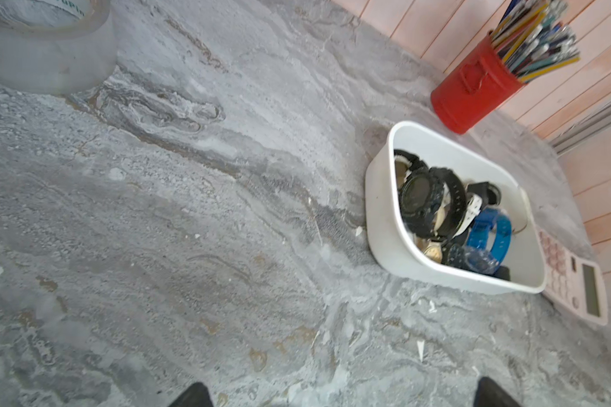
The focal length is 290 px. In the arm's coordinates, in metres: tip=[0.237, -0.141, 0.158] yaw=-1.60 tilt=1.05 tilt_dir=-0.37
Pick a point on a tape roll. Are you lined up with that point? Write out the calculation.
Tape roll: pixel (38, 59)
Where the gripper would land if lowered vertically: (239, 394)
Offset right in the image ≈ -0.166 m
Offset up in the image ≈ 0.183 m
Image right, in the arm's axes = (cos(yaw), sin(yaw)) = (cos(-1.60), sin(-1.60)) = (-0.029, -1.000)
Image up, in the arm's axes = (-sin(yaw), cos(yaw)) = (1.000, -0.029)
Move = offset right × image right + offset up × image up = -0.166 × (-0.029, -1.000) + 0.183 × (1.000, -0.029) = (0.188, 0.161) m
New position = tip + move = (0.237, -0.141) + (0.188, 0.161) = (0.425, 0.020) m
Distance to move = √(0.188² + 0.161²) = 0.248 m
Lined up (within 0.02 m)? 0.248 ≥ 0.02, so no
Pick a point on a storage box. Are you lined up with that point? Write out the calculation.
Storage box: pixel (397, 255)
Where the gripper would land if lowered vertically: (239, 394)
Offset right in the image ≈ 0.116 m
Offset up in the image ≈ 0.106 m
Image right, in the arm's axes = (cos(yaw), sin(yaw)) = (cos(-1.60), sin(-1.60)) = (-0.029, -1.000)
Image up, in the arm's axes = (-sin(yaw), cos(yaw)) = (1.000, -0.029)
Move = offset right × image right + offset up × image up = 0.116 × (-0.029, -1.000) + 0.106 × (1.000, -0.029) = (0.103, -0.119) m
New position = tip + move = (0.237, -0.141) + (0.103, -0.119) = (0.340, -0.260) m
Distance to move = √(0.103² + (-0.119)²) = 0.157 m
Lined up (within 0.02 m)? 0.157 ≥ 0.02, so no
